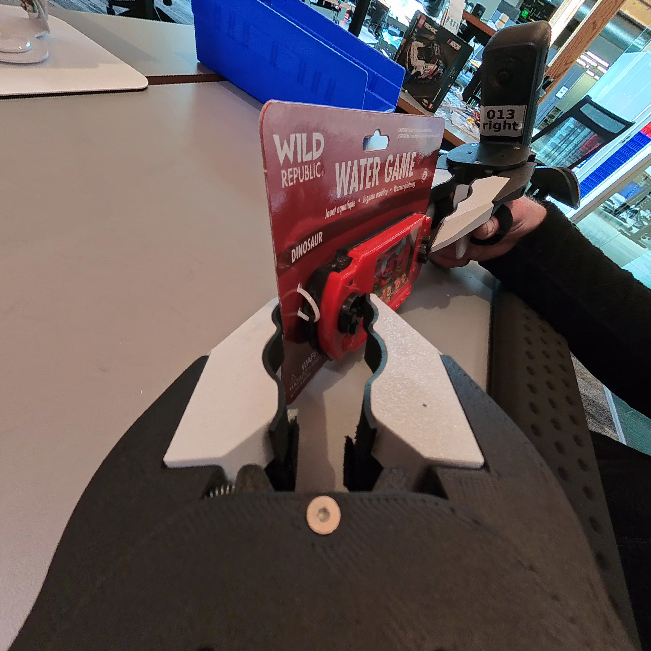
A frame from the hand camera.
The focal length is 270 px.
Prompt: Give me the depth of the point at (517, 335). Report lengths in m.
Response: 0.292

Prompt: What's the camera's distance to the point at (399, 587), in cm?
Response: 4.1

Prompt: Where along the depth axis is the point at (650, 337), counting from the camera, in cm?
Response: 29.6

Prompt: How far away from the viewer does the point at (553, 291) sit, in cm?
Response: 32.0

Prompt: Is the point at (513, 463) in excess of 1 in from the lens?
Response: Yes.

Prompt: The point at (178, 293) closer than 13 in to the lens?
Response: Yes.

